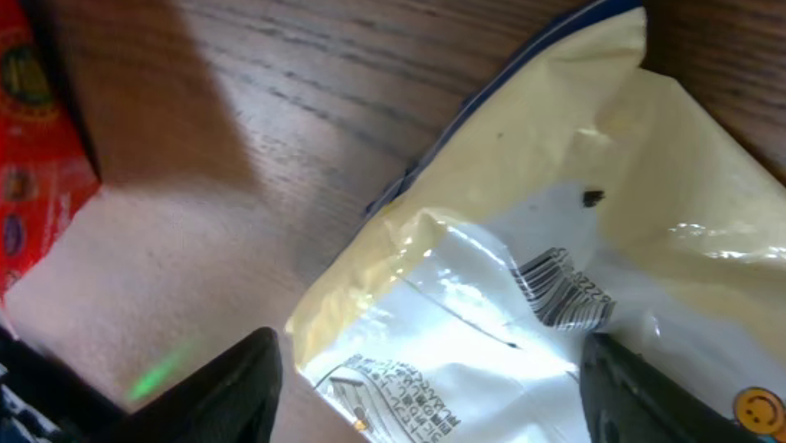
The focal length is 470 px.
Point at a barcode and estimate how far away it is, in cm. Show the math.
Location: (571, 305)
Edge pixels: (537, 315), (582, 273)
Apparent span = sqrt((582 - 537)^2 + (315 - 273)^2) = 62 px
Physical span: about 1.1 cm
Depth = focal length * physical span / apparent span = 470 * 1.1 / 62 = 8.3 cm
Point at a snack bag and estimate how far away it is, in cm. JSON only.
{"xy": [586, 215], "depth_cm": 7.9}
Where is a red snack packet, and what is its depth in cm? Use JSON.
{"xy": [38, 179], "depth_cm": 15.8}
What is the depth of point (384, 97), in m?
0.11
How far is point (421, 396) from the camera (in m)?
0.10
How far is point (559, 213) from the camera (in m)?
0.08
